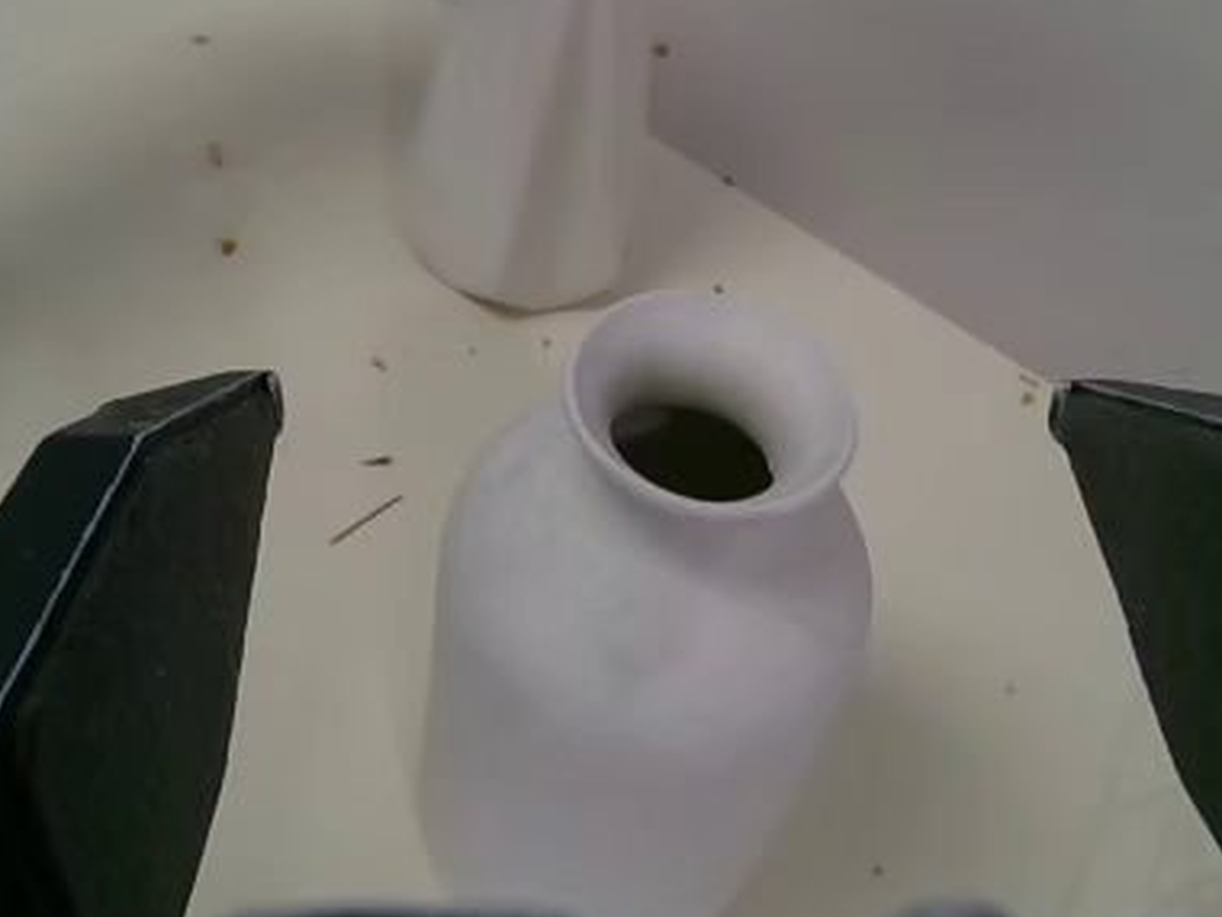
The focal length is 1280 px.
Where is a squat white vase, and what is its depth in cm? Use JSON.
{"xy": [651, 635], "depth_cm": 19.5}
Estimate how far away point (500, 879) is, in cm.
24.6
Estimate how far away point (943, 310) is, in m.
0.434
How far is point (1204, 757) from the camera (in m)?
0.082
